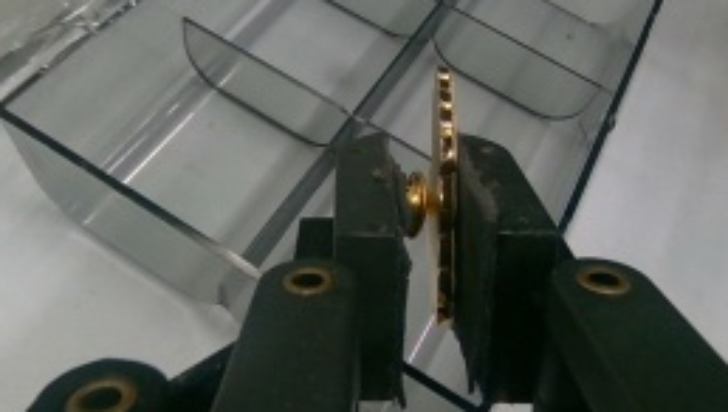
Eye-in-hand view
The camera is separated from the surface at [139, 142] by 18.2 centimetres.
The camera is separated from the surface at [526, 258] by 7.4 centimetres.
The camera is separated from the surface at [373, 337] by 7.7 centimetres.
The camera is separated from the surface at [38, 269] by 16.2 centimetres.
